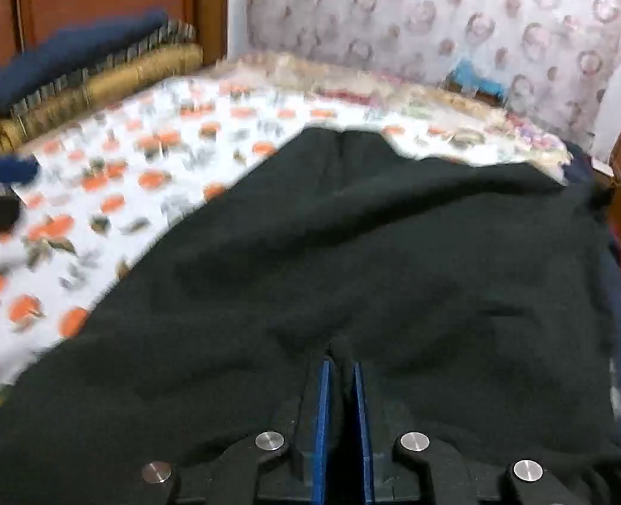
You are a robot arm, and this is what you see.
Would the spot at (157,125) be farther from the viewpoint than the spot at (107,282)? Yes
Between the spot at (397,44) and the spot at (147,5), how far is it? 51.1 inches
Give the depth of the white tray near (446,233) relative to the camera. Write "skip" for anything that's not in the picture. skip
